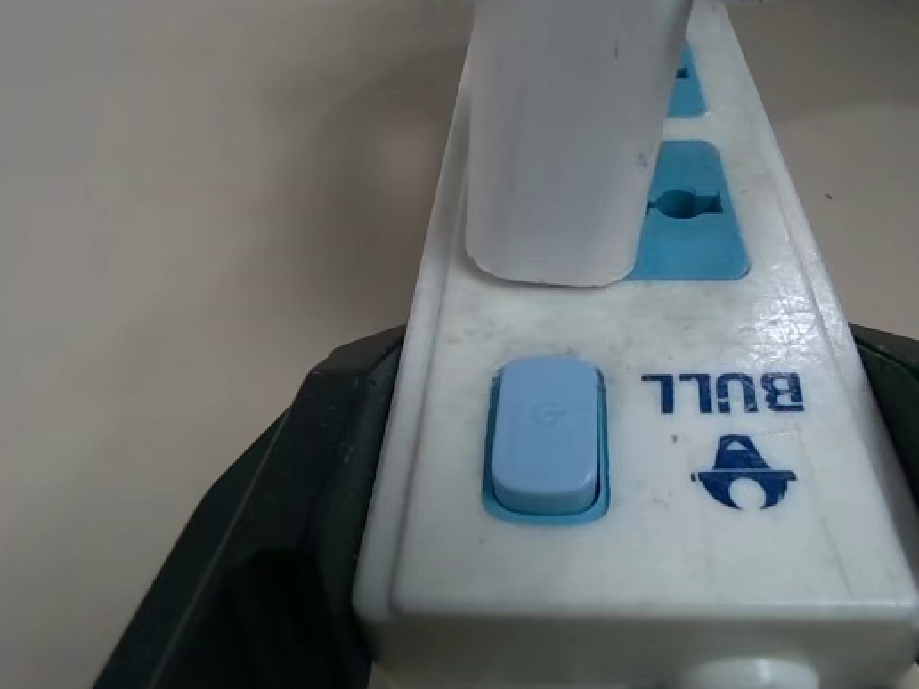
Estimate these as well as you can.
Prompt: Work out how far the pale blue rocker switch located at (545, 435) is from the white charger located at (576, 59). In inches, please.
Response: Around 1.5 inches.

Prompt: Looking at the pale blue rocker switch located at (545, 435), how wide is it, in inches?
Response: Around 0.5 inches.

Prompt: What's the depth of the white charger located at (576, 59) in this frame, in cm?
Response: Around 7.0 centimeters.

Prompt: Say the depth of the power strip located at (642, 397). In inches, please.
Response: Around 3.2 inches.

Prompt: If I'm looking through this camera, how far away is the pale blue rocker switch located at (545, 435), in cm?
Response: Around 7.4 centimeters.

